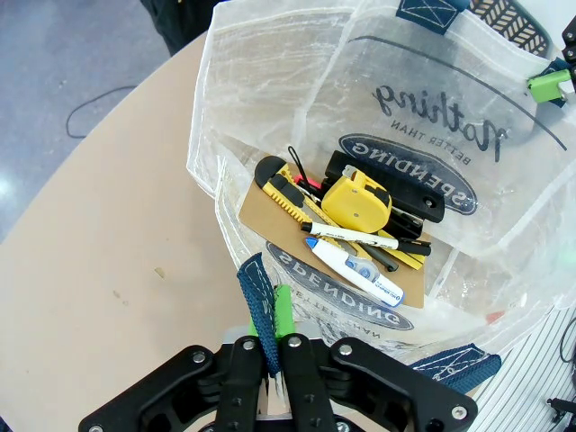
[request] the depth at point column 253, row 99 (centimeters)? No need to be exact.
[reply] Somewhere near 20 cm.
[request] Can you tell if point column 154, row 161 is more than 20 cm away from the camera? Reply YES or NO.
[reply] YES
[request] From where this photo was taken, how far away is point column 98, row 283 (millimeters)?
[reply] That's 324 mm.
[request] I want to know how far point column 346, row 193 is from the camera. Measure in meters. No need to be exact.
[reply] About 0.20 m.
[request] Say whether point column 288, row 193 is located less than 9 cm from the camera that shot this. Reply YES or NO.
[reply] NO
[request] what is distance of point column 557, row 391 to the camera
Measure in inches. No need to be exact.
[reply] It's about 15 in away.
